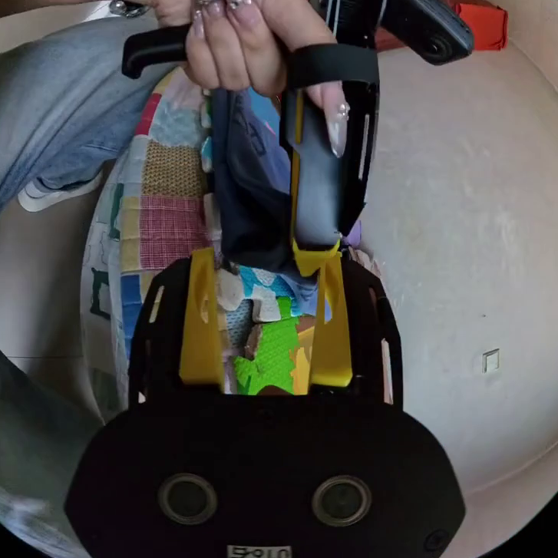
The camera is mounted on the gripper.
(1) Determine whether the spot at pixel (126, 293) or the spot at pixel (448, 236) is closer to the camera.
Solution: spot at pixel (126, 293)
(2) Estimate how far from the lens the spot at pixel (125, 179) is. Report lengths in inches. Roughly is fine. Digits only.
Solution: 7
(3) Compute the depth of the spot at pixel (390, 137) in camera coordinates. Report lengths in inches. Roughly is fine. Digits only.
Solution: 38
